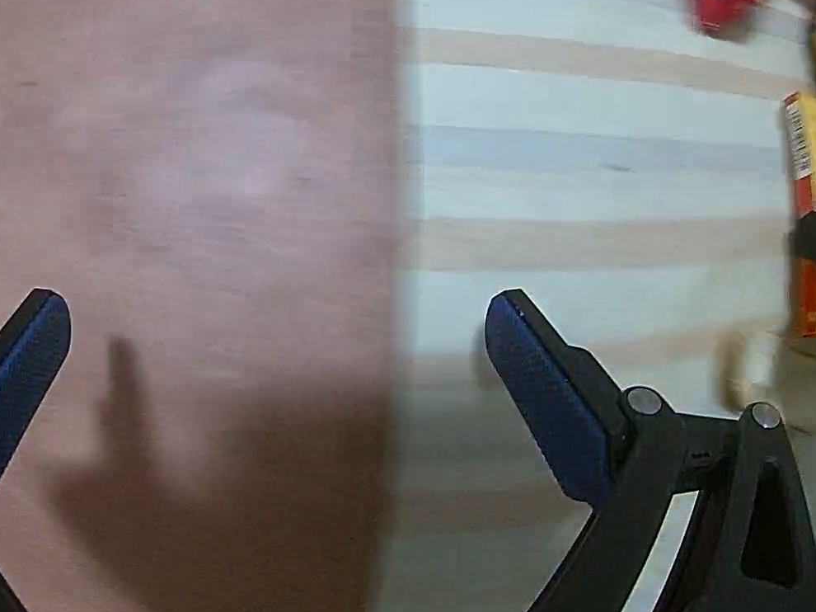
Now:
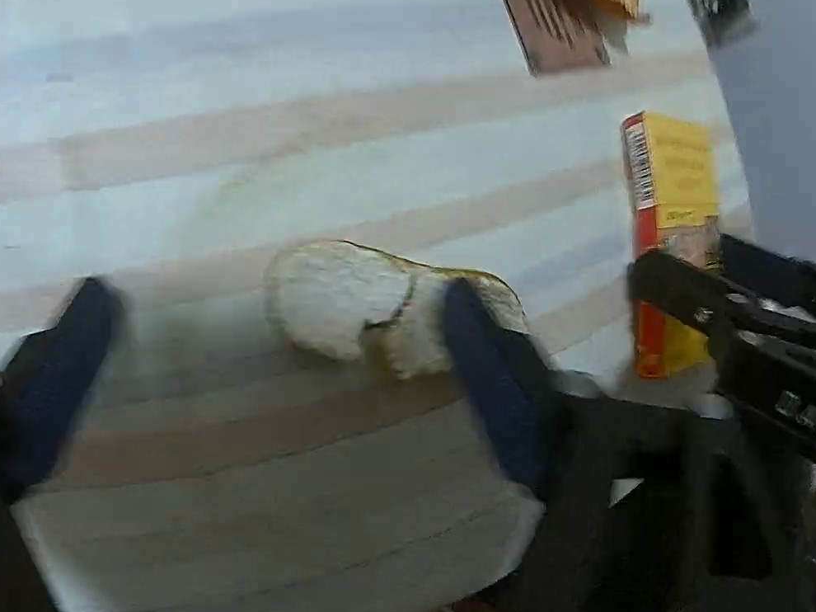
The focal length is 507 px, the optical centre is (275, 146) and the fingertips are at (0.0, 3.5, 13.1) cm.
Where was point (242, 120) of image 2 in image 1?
[723, 227]
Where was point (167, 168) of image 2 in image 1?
[684, 256]
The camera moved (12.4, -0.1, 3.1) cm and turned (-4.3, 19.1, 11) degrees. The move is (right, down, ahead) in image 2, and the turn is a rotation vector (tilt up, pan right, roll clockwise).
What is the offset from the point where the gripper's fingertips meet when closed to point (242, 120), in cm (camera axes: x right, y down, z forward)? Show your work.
In image 1: (723, 227)
Lens distortion: too large to triangulate
Depth by eye ~ 14.5 cm
Right of the camera = (x - centre x) * depth / focal length = (242 - 275) * 14.5 / 507 = -0.9 cm
Down from the camera = (y - centre y) * depth / focal length = (120 - 146) * 14.5 / 507 = -0.7 cm
Offset = (right, down, depth) - fingertips = (-0.9, -0.7, 14.5) - (0.0, 3.5, 13.1) = (-0.9, -4.2, 1.4) cm
If I closed now, would that point be between the fingertips? no
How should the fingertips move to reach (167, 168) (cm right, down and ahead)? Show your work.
In image 1: (684, 256)
Lens distortion: too large to triangulate
Depth by eye ~ 13.7 cm
Right of the camera = (x - centre x) * depth / focal length = (167 - 275) * 13.7 / 507 = -2.9 cm
Down from the camera = (y - centre y) * depth / focal length = (168 - 146) * 13.7 / 507 = 0.6 cm
Offset = (right, down, depth) - fingertips = (-2.9, 0.6, 13.7) - (0.0, 3.5, 13.1) = (-2.9, -2.9, 0.6) cm
If I closed now, would that point be between the fingertips? no
